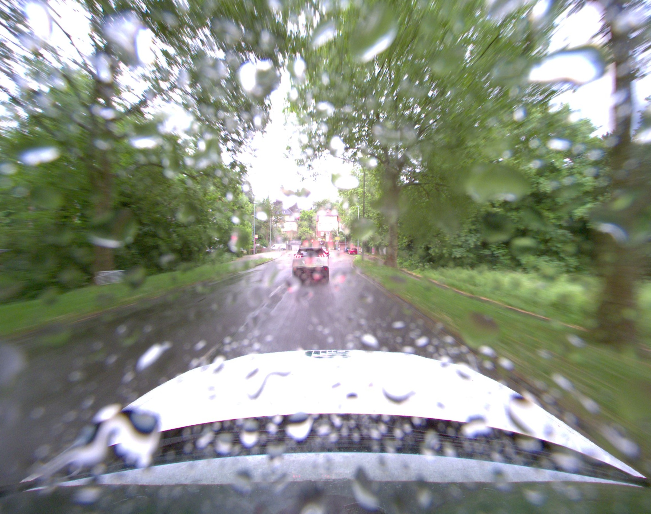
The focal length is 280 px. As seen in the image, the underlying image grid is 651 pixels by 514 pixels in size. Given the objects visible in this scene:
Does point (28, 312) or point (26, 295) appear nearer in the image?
point (28, 312)

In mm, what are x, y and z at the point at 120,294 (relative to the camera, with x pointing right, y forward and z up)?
(-6044, 8148, -1087)

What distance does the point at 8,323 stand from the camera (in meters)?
5.28

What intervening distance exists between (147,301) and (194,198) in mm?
11859

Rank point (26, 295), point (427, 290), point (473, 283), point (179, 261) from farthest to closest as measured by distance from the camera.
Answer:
point (179, 261) > point (473, 283) > point (26, 295) > point (427, 290)

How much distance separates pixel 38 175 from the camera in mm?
15237

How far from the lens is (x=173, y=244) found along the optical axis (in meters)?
20.9

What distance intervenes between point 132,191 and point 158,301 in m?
15.6

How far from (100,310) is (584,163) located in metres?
31.9

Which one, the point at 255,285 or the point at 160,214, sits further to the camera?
the point at 160,214

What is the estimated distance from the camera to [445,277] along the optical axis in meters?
24.0

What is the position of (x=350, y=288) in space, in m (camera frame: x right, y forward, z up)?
(0.89, 10.02, -1.10)

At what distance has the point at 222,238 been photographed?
117 ft

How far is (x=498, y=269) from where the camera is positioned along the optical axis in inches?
967

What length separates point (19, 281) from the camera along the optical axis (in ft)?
45.1

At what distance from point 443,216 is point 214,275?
16315mm

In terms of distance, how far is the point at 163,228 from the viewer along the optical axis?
2253cm

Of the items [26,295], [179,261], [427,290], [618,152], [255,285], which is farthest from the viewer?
[179,261]

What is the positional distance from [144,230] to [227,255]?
12.4m

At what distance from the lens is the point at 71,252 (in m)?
15.9

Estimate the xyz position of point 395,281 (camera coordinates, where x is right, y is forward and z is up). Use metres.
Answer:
(2.36, 9.41, -0.81)

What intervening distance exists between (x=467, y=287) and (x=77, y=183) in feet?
86.9

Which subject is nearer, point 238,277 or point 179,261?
point 238,277
